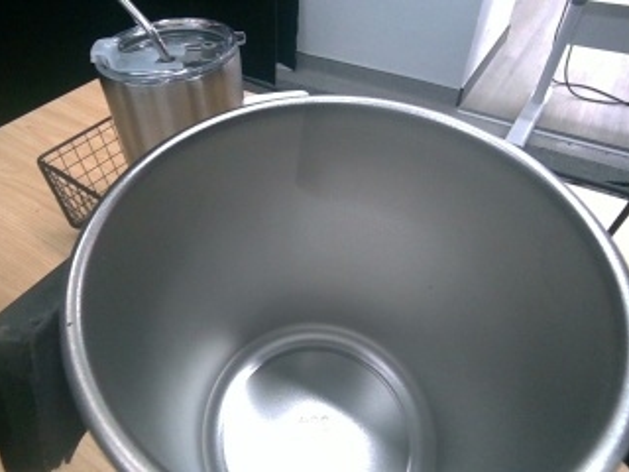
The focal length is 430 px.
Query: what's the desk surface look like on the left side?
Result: Light wood-grain tabletop
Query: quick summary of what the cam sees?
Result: A close-up look into an empty steel container, with a lidded tumbler with a straw and a dark wire basket behind it on a wooden table.
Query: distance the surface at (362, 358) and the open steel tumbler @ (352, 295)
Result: Approximately 0.018 m
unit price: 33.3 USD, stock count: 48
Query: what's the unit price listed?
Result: The unit price is 33.3 USD.
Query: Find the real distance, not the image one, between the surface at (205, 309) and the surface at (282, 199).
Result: Approximately 0.032 m
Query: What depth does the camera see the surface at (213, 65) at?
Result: Approximately 0.243 m
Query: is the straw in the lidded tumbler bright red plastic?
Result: No, it's a silver metallic straw
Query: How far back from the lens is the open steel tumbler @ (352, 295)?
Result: Approximately 0.115 m
